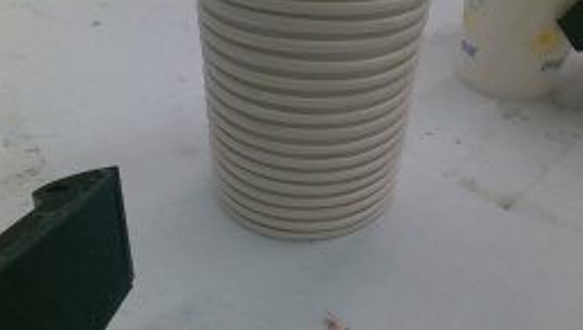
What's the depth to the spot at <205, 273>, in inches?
6.4 in.
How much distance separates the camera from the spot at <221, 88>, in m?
0.159 m.
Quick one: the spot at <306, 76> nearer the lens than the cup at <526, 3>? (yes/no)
Yes.
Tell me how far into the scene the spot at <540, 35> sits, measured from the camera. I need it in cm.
23.7 cm.
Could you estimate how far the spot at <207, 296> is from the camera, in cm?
15.6 cm.
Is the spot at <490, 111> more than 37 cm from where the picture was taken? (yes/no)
No.
